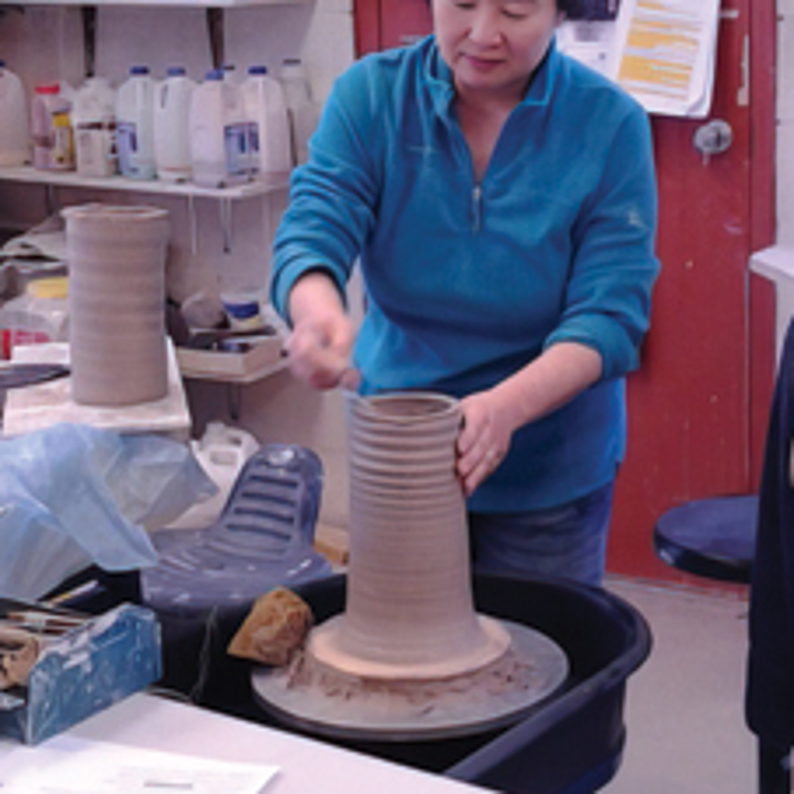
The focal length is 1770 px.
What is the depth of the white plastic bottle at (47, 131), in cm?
464.5
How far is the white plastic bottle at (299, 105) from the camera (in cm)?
444.5
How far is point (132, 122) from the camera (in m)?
4.457
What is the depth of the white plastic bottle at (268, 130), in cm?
434.8
